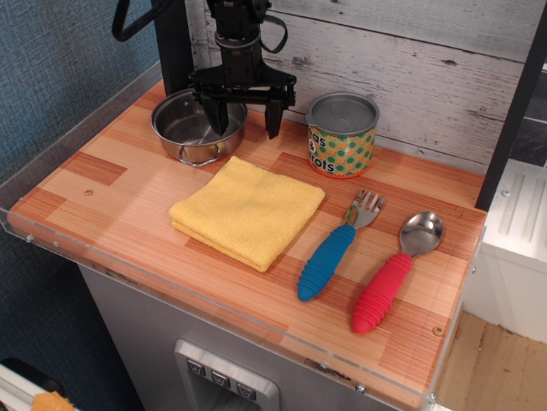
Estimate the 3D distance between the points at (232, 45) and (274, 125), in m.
0.097
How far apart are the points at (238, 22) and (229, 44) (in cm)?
2.0
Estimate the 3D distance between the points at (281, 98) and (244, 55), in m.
0.056
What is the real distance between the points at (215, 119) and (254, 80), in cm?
6.2
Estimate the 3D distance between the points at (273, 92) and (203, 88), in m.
0.067
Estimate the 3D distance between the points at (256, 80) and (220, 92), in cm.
4.2
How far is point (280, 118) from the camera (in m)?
0.505
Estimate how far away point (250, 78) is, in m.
0.476
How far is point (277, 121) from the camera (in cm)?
50.7
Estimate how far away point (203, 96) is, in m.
0.498
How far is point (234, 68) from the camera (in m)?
0.469
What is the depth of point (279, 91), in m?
0.490
